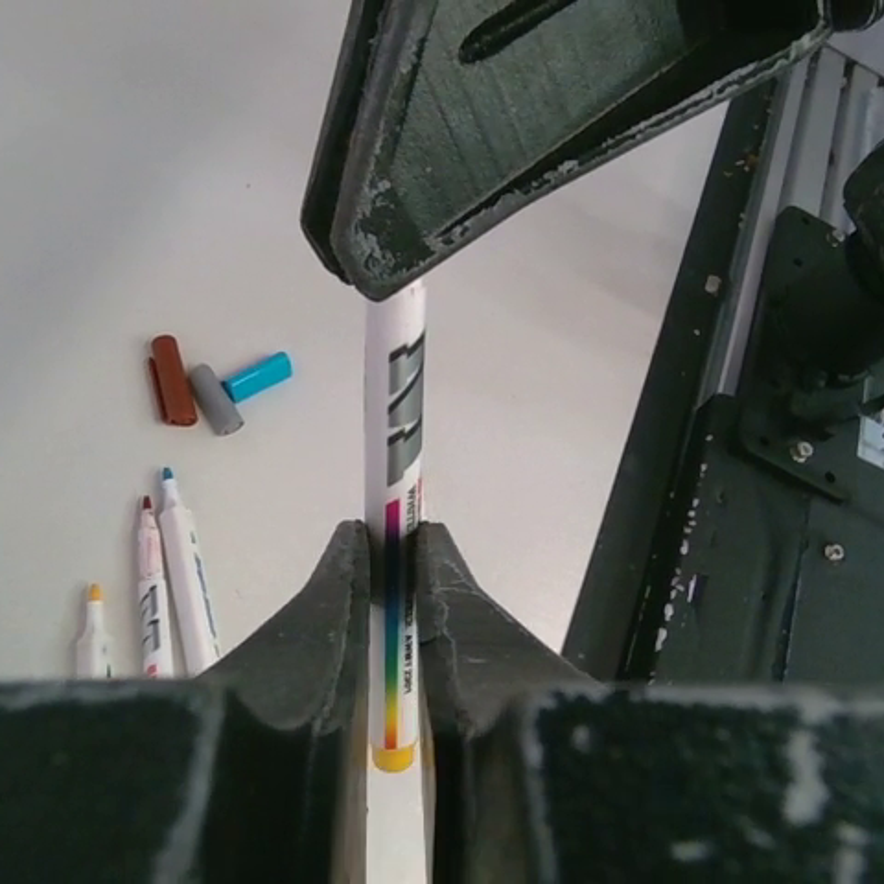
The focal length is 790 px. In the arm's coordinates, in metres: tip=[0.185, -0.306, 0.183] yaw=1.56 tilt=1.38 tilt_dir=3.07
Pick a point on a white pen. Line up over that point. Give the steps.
White pen: at (150, 542)
Spot straight below the gripper: (397, 539)
Offset right in the picture ~ -0.053 m
Offset up in the picture ~ 0.056 m
Picture right, in the arm's axes = (cos(yaw), sin(yaw)) = (cos(1.56), sin(1.56)) = (0.011, 1.000)
Picture up, in the arm's axes = (-sin(yaw), cos(yaw)) = (-1.000, 0.011)
Move = offset right * picture right + offset up * picture up = -0.053 * (0.011, 1.000) + 0.056 * (-1.000, 0.011) = (-0.057, -0.052) m
New position = tip + move = (0.185, -0.306) + (-0.057, -0.052) = (0.128, -0.358) m
Length of the move = sqrt((-0.057)**2 + (-0.052)**2) = 0.077 m
Lined up to begin with (within 0.02 m)? 0.077 >= 0.02, so no
